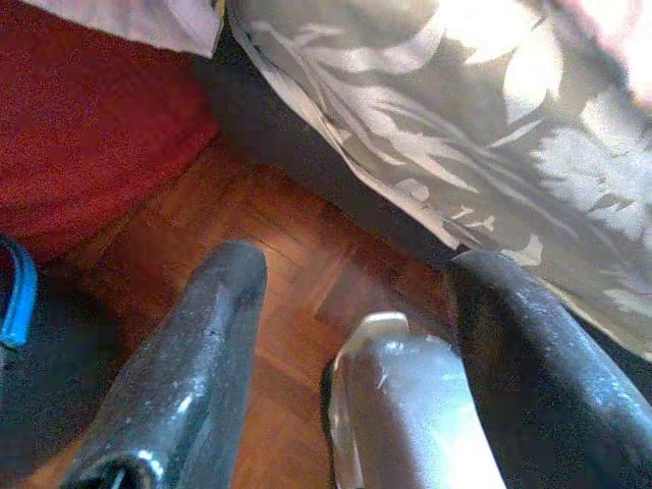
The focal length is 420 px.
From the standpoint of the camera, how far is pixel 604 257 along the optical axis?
310 mm

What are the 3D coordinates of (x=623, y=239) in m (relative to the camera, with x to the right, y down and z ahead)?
(0.204, -0.004, 0.280)

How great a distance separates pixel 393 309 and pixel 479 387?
519 millimetres

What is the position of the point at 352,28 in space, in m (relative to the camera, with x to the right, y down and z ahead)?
(0.016, -0.138, 0.258)

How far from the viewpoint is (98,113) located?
0.418 metres

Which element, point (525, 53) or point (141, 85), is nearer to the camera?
point (525, 53)

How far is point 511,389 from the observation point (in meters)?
0.070

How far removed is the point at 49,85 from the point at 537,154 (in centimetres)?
40.5

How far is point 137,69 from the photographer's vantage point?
416 millimetres

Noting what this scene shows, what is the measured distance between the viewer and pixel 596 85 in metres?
0.216

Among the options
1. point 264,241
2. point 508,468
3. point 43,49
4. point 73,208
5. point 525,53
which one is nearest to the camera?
point 508,468

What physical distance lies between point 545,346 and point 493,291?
17 mm

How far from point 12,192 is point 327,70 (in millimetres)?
344

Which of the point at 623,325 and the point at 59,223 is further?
the point at 59,223

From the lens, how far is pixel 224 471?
0.065m

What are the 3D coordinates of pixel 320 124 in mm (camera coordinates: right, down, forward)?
(-7, -112, 381)

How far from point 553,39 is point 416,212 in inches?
8.85

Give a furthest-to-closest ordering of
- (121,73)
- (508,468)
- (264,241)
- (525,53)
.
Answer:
(264,241), (121,73), (525,53), (508,468)

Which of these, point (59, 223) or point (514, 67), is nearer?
point (514, 67)

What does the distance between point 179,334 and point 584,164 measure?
0.267 metres

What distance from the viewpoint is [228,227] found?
60.2 cm

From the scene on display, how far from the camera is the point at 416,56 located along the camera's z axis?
251mm

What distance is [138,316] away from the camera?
1.903 feet
